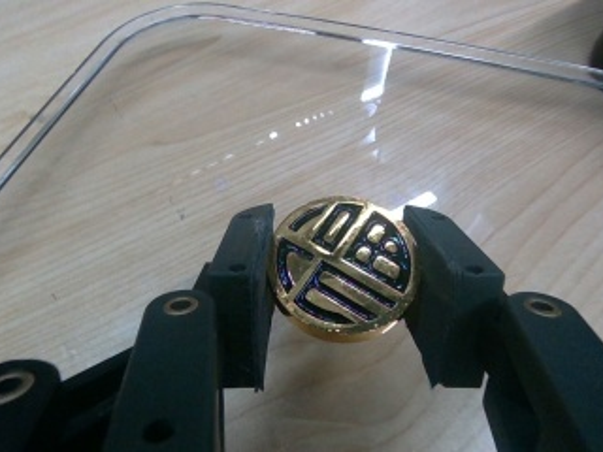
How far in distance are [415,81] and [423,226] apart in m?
0.12

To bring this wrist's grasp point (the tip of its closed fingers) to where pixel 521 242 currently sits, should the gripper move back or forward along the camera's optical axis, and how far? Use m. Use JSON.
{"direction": "forward", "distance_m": 0.029}

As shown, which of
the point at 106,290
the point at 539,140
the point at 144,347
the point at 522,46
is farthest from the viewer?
the point at 522,46

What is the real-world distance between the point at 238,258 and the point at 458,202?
102 millimetres

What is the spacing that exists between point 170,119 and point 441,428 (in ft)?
0.51

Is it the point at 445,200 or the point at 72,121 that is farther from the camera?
the point at 72,121

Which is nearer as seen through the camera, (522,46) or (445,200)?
(445,200)

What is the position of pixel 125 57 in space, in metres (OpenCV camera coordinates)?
(-0.088, -0.084, 0.203)

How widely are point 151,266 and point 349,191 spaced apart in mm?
76

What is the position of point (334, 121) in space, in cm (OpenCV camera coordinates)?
(1.4, -4.5, 17.5)

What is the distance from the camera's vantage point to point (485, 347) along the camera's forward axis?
76 millimetres

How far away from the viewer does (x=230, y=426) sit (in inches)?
4.48

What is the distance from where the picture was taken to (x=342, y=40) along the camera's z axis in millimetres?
206

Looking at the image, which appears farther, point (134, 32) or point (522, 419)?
point (134, 32)

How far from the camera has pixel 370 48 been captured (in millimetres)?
202

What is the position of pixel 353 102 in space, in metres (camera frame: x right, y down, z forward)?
(0.023, -0.055, 0.181)

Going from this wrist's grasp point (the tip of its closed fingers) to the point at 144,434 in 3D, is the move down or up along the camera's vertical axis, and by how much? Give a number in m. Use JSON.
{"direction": "down", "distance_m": 0.017}

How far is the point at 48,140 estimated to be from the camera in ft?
0.57

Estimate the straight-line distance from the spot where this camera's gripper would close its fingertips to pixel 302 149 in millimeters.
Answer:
67

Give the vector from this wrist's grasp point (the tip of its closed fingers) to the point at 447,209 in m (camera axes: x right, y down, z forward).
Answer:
(0.044, -0.013, 0.037)

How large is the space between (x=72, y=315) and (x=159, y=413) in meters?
0.10

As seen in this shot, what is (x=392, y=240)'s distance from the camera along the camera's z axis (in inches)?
3.67

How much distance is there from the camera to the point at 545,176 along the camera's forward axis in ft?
0.52

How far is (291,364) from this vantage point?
0.402 feet

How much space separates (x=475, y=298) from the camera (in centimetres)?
7.4

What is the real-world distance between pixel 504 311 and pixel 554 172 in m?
0.11

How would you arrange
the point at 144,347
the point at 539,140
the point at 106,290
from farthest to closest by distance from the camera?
1. the point at 539,140
2. the point at 106,290
3. the point at 144,347
